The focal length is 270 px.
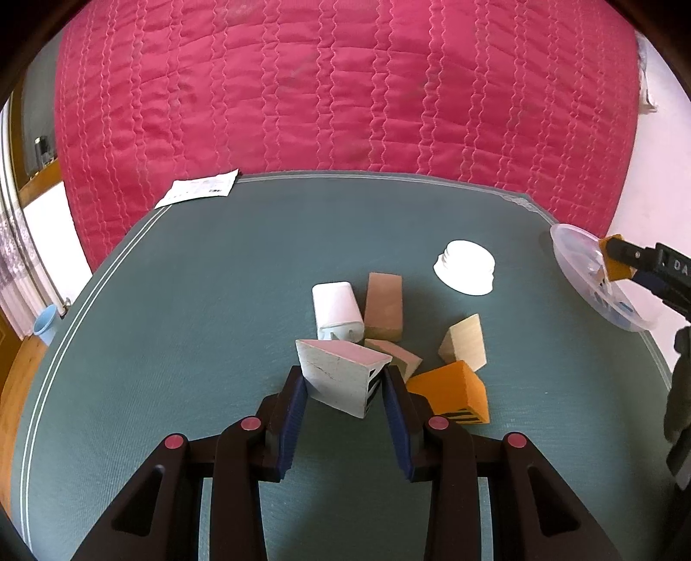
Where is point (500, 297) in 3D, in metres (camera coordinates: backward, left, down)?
(-0.227, -0.147, -0.005)

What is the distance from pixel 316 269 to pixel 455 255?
0.422 ft

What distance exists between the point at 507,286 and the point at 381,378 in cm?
20.4

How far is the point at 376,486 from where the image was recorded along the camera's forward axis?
11.4 centimetres

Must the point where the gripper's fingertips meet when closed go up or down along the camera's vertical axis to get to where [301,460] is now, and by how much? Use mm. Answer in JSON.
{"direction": "down", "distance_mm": 50}

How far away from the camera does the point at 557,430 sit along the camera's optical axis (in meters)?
0.13

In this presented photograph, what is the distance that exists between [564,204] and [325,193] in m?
0.66

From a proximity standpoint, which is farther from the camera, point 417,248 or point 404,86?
point 404,86

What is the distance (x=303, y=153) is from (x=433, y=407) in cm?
47.3

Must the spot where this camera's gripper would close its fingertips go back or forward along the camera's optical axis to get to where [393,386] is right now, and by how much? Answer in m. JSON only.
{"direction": "back", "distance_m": 0.036}

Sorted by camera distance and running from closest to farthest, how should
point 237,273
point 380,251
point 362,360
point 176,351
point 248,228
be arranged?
point 362,360 < point 176,351 < point 237,273 < point 380,251 < point 248,228

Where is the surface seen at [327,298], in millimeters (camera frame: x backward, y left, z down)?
(-184, 14, -3)

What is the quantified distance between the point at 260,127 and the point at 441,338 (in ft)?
1.53

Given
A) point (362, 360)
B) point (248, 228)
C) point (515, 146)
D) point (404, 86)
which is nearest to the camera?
point (362, 360)

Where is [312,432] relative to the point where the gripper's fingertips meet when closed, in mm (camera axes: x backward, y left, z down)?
(-5, 19, 38)

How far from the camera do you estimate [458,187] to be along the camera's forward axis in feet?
1.50

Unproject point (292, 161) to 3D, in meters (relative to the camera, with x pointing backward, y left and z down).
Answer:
(-0.445, 0.104, -0.268)

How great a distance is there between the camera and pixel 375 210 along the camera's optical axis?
336 millimetres

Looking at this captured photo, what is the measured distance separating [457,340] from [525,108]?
0.58 meters

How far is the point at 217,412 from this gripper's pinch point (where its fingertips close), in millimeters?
85

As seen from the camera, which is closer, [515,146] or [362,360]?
[362,360]

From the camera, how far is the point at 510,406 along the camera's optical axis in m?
0.15

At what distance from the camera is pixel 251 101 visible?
1.176ft

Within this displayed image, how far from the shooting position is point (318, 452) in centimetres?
12.7

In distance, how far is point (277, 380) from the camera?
6.24 inches

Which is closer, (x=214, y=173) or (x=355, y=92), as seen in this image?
(x=355, y=92)

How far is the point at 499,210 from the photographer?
39.1cm
